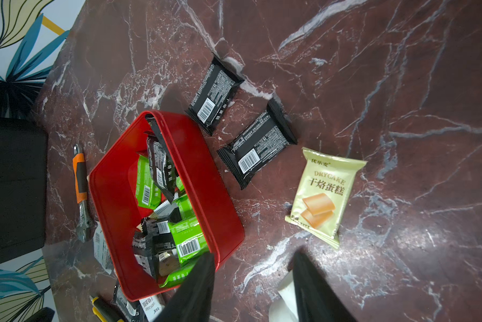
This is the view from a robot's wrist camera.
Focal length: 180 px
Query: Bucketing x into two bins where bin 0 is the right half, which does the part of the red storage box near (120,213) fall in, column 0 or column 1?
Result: column 1
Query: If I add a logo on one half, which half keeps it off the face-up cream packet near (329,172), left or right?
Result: left
